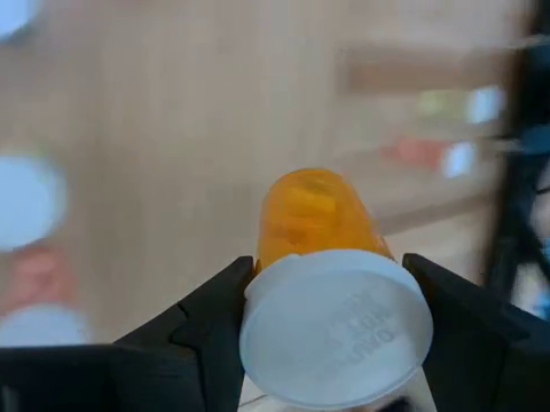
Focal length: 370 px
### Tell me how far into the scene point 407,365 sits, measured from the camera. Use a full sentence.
The estimated depth of point 407,365 from the camera is 83 mm.

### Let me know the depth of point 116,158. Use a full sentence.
The range from the camera to point 116,158 is 172 mm.

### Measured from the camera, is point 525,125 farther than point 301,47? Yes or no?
yes

